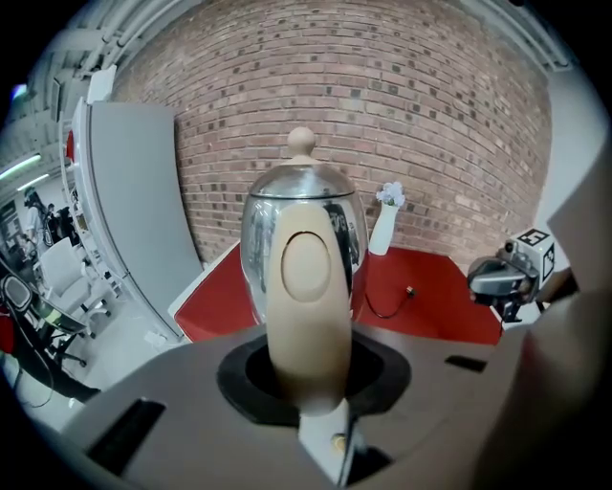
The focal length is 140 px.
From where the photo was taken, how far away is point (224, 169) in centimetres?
69.0

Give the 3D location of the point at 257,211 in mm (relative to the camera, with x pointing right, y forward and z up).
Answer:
(-36, 99, 25)

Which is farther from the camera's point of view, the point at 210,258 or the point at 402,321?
the point at 210,258

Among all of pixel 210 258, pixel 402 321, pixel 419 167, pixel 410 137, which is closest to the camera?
pixel 402 321

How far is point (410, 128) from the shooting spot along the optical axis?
1.492 feet

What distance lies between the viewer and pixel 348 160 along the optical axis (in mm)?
584

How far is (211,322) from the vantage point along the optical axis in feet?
1.02

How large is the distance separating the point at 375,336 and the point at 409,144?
78.2 centimetres

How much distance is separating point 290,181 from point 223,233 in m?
0.98

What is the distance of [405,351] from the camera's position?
51mm

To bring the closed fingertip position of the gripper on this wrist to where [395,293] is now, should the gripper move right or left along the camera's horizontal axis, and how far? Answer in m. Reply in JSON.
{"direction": "right", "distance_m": 0.301}

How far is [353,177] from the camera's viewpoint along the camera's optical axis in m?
0.62

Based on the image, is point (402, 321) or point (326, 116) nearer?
point (402, 321)

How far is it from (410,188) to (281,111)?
2.313 ft

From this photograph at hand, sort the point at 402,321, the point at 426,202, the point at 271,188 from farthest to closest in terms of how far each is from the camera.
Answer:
the point at 426,202
the point at 402,321
the point at 271,188

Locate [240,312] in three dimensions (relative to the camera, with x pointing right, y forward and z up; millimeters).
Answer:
(-184, 354, -184)

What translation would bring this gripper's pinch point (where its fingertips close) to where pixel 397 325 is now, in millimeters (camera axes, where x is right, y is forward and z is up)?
(247, 231, -176)

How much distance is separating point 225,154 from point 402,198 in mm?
897

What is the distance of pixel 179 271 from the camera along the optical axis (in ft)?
2.62

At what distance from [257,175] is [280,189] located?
2.324 feet

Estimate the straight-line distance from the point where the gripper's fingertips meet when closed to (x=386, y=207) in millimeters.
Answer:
600

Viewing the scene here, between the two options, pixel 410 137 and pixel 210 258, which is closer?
pixel 410 137

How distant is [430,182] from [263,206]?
32.48 inches

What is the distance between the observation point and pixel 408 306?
39.8cm

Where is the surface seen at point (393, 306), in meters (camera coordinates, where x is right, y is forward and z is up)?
(0.273, 0.401, -0.196)

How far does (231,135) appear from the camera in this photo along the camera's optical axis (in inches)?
23.30

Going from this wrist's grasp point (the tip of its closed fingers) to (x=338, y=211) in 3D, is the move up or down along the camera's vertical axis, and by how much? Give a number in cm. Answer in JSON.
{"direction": "up", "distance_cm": 7.6}
